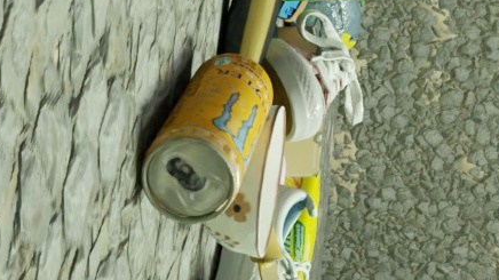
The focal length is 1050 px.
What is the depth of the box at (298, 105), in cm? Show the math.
Endpoints: (283, 37), (307, 176)
Physical size ~ 15.4 cm
Size in pixels = sqrt((307 - 283)**2 + (176 - 37)**2) = 141 px
Depth = focal length * physical size / size in pixels = 1050 * 15.4 / 141 = 114.7 cm
